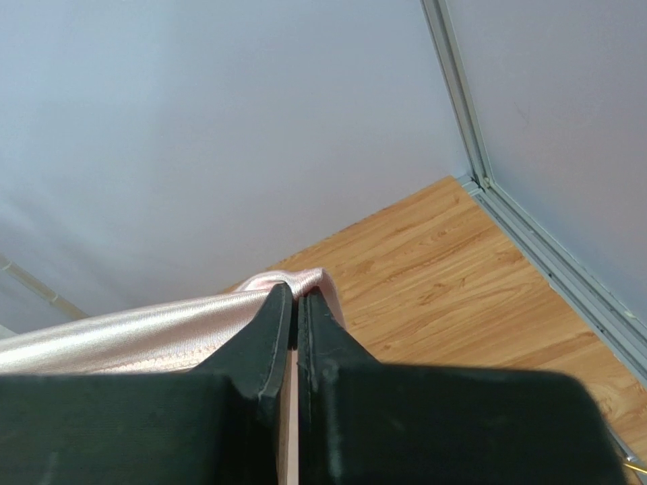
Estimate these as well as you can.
Operator: How far into the scene is the spot at (414, 297), counting from the camera, in cm? No need to be exact. Just the number.
Robot: 76
Operator: What's the distance from my viewpoint to the spot at (464, 95), in cm? No need to be exact. Just the number.
Robot: 82
Operator: How far from the camera would you say the spot at (38, 288) is, in cm? No need to be exact. Just the number.
Robot: 75
Operator: Tell me the distance between the spot at (464, 95) and the spot at (345, 345). [cm] No need to be exact. Just the number.
Robot: 83
